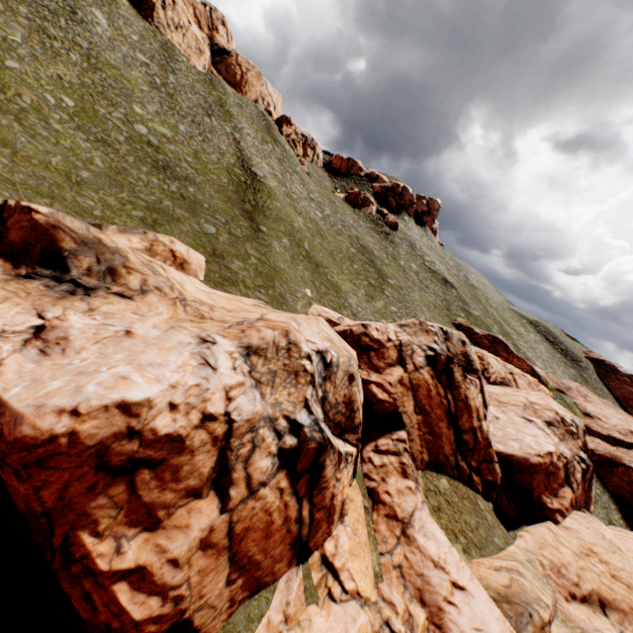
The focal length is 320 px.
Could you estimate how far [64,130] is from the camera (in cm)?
2381

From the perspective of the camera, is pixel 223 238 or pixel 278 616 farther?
pixel 223 238

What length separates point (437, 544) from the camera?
16.9 m

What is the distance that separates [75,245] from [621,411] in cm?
8270

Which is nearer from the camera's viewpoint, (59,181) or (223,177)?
(59,181)

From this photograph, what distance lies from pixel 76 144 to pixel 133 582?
28399 millimetres

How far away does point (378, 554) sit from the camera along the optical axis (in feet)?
52.3

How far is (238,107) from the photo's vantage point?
5012 centimetres

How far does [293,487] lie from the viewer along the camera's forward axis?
479 inches

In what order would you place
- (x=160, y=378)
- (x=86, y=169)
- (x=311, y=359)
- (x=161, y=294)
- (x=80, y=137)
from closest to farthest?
(x=160, y=378) < (x=311, y=359) < (x=161, y=294) < (x=86, y=169) < (x=80, y=137)

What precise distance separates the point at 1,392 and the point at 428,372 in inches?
899

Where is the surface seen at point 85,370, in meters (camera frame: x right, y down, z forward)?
(-7.21, 1.68, 9.88)

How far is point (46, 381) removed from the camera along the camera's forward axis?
30.6ft

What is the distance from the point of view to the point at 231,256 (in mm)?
26594

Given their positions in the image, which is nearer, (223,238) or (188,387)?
(188,387)

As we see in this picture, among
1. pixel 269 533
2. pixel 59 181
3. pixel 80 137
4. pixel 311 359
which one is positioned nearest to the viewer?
pixel 269 533

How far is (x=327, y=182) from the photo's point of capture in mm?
63938

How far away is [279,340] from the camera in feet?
46.4

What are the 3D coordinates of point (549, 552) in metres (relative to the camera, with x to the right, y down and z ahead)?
(15.86, 16.06, 21.55)

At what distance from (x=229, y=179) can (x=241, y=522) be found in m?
34.0

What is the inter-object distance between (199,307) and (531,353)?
63.6m

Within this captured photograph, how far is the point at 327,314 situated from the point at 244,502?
2029cm

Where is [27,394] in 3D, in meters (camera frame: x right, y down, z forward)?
(-7.82, 2.10, 8.55)
